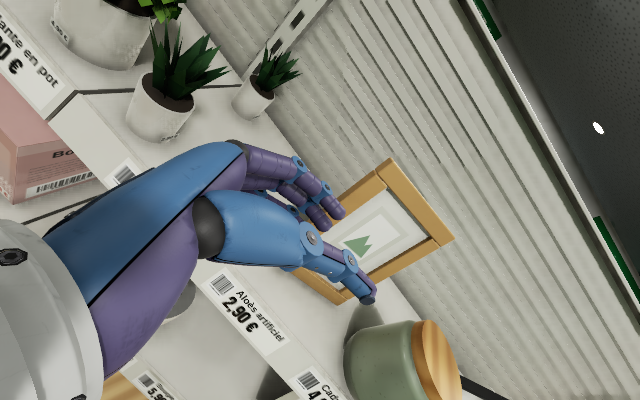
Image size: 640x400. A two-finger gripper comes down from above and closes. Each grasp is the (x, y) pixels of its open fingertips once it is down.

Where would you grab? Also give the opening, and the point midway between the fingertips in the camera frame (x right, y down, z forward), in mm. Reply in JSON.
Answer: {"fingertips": [[143, 43], [225, 101]], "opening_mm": 70, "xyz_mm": [-115, -109, 210]}

